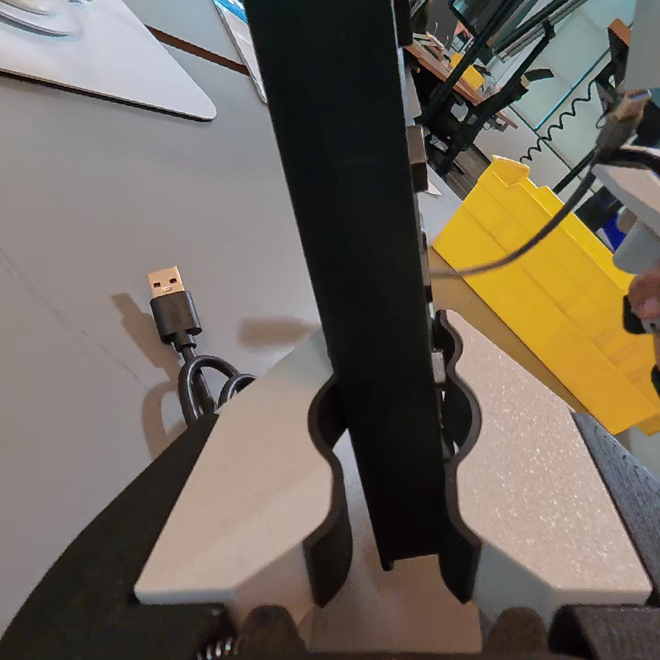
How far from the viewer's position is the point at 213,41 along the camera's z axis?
0.503m

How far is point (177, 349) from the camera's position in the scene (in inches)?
7.78

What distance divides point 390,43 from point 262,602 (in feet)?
0.255

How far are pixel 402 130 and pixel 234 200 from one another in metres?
0.253

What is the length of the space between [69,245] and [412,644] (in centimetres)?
20.0

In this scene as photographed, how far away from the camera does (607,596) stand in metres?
0.056

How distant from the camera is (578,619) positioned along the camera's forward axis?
0.055 meters

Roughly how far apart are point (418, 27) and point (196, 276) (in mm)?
3936

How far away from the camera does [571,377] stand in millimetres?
441

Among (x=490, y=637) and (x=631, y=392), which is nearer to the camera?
(x=490, y=637)

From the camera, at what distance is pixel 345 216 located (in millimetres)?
81

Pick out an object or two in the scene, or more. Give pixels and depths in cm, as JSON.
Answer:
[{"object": "hub", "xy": [319, 83], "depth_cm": 7.3}]

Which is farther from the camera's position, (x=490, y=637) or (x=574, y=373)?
(x=574, y=373)

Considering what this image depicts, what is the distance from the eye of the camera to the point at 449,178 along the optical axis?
15.449 ft

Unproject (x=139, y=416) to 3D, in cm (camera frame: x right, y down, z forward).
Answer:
(-6.2, 3.0, 17.3)

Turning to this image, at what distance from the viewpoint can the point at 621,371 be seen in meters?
0.411

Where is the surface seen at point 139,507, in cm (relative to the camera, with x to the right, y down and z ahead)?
(-2.8, 2.8, 7.8)
